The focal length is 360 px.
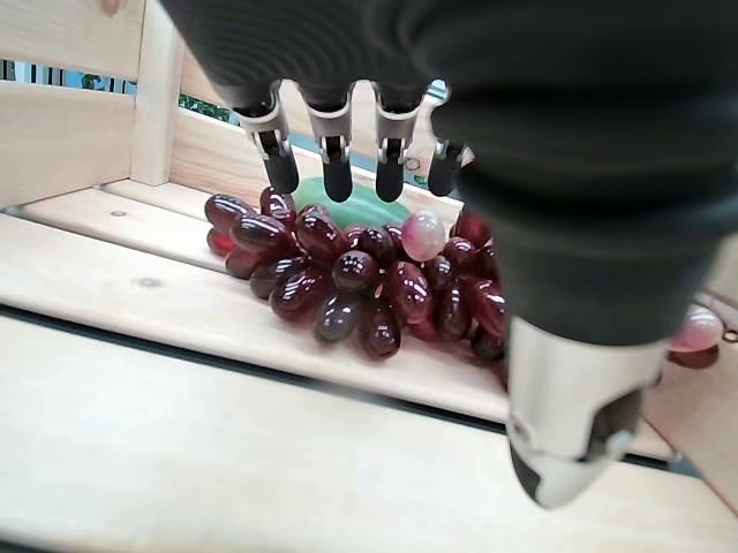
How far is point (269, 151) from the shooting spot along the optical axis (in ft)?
0.516

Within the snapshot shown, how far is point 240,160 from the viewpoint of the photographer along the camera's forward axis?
14.52 inches

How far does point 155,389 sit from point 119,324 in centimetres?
4.0

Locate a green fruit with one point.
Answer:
(364, 210)

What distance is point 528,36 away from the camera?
4.3 cm

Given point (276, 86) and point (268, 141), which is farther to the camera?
point (268, 141)

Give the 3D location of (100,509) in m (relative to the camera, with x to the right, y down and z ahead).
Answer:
(-0.071, 0.055, 0.093)

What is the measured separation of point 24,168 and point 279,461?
0.853 feet

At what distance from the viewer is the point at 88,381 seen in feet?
0.412

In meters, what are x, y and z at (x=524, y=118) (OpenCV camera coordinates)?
(0.020, -0.024, 0.048)

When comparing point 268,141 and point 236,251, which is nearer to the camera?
point 268,141

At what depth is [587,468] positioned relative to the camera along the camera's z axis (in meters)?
0.072

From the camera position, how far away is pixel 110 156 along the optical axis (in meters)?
0.317

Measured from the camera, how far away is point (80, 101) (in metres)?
0.266

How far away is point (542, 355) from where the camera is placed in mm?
64

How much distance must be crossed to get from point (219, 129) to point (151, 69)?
6.8cm

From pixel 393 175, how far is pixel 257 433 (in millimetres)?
131

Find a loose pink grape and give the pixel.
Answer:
[698, 330]
